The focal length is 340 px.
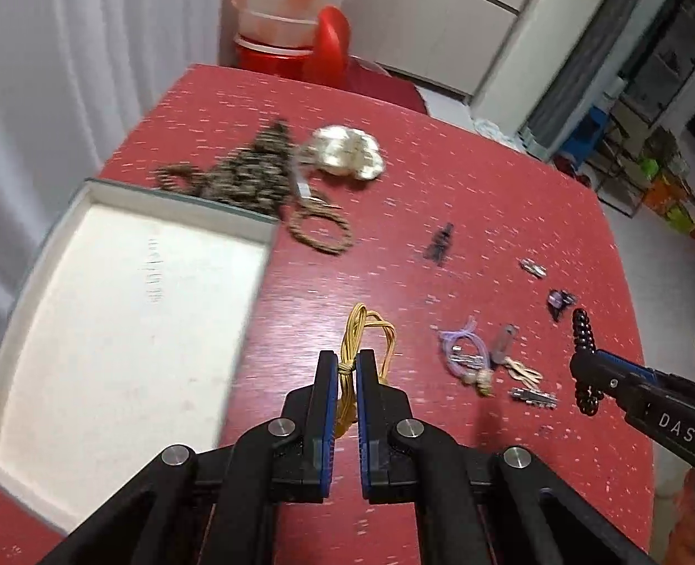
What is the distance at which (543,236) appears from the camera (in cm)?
41.4

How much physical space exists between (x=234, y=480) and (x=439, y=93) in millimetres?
1995

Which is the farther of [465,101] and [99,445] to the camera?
[465,101]

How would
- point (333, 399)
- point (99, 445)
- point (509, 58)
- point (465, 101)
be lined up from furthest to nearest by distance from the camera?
point (465, 101), point (509, 58), point (99, 445), point (333, 399)

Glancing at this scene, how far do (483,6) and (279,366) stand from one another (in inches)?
68.15

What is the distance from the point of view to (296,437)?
0.080 meters

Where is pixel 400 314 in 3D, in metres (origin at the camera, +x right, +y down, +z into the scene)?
(0.048, 0.029, 0.307)

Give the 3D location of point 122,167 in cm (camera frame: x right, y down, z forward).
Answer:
(-25.5, -12.8, 31.1)

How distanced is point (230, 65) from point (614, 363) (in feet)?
4.685

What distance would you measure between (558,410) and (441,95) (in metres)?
1.803

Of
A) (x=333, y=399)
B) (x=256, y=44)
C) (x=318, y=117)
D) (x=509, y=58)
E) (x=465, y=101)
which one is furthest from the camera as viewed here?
(x=465, y=101)

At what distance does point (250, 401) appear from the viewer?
24.1 centimetres

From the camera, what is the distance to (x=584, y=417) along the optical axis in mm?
297

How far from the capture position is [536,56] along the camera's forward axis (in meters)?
1.182

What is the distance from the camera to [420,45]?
1.386m

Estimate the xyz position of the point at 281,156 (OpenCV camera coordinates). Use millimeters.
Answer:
(-64, -121, 312)

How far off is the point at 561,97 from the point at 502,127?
0.398m

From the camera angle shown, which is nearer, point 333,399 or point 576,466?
point 333,399

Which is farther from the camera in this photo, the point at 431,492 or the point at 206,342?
the point at 206,342

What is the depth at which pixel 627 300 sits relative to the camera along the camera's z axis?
1.347 ft

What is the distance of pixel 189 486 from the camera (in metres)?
0.062

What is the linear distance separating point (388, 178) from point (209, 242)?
217 millimetres

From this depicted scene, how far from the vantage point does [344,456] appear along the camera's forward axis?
0.238 m
